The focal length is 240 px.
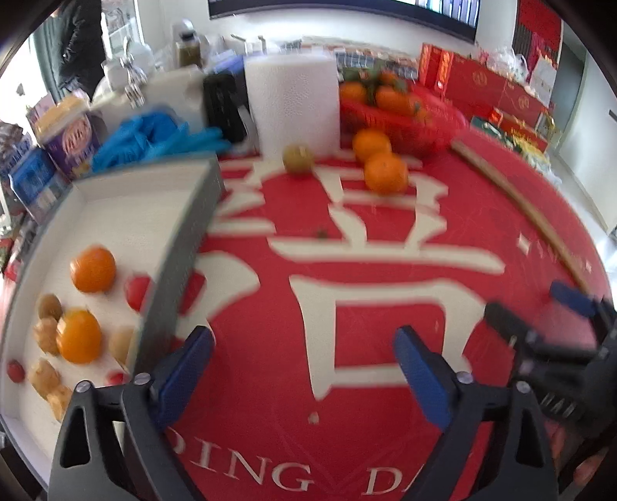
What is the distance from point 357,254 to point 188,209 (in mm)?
110

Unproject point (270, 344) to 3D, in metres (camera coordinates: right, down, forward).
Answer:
(-0.020, 0.049, 0.117)

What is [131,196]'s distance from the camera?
0.609 ft

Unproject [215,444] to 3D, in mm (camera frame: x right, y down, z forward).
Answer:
(-46, 97, 83)

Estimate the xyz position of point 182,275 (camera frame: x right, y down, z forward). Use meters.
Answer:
(-0.077, 0.015, 0.130)

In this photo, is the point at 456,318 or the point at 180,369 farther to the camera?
the point at 456,318

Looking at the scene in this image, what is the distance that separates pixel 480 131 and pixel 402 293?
0.412 meters

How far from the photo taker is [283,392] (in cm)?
10.2

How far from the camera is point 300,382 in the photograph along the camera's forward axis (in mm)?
105

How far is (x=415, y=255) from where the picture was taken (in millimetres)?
151

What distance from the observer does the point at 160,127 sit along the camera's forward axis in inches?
7.49

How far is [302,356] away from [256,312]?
0.036m

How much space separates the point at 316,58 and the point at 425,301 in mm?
191

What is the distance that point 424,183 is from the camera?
0.199 m

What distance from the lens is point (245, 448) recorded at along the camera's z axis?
0.083m

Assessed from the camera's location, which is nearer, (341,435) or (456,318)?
(341,435)

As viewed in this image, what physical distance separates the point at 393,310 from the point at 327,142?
0.529ft

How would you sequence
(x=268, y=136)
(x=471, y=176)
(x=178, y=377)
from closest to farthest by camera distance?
(x=178, y=377) < (x=268, y=136) < (x=471, y=176)

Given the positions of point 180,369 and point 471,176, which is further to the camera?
point 471,176

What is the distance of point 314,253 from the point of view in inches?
5.95

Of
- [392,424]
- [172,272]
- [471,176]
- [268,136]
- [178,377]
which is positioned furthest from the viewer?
[471,176]

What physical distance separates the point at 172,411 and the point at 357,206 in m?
0.171

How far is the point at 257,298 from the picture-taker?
0.434ft
